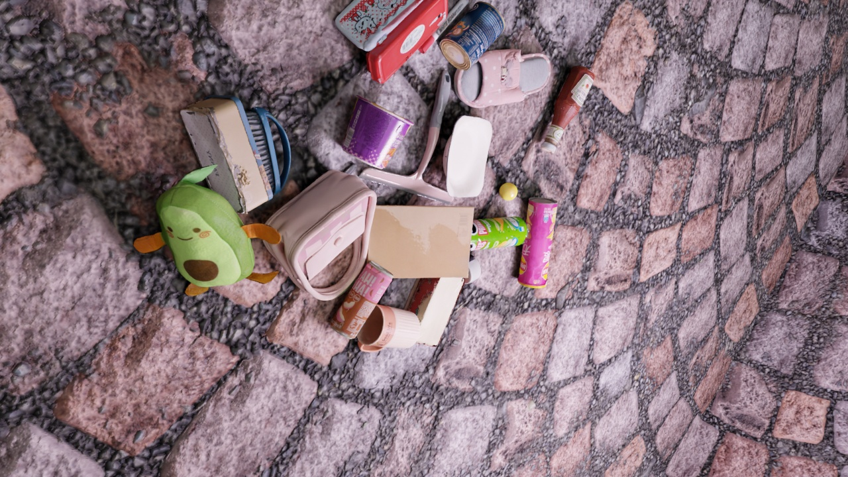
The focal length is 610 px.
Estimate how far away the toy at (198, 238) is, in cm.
90.2
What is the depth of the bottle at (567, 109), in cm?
139.8
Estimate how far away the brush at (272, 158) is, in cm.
96.9
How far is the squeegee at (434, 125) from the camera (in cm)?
118.2
